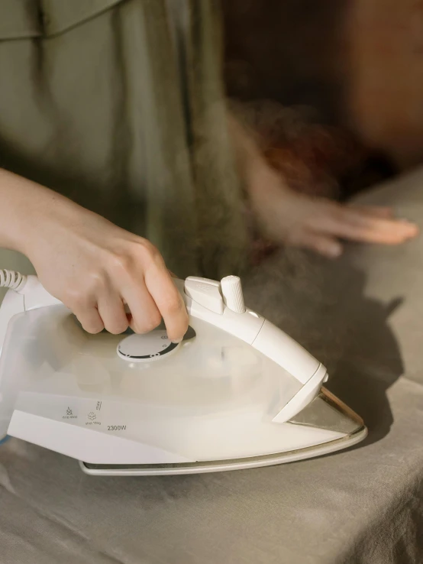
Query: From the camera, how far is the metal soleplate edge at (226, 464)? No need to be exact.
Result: 24 inches.
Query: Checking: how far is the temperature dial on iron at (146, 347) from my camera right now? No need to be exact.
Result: 26 inches.
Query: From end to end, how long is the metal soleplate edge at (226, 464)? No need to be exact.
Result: 8 inches.
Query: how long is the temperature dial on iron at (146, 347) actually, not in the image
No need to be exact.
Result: 2 inches.
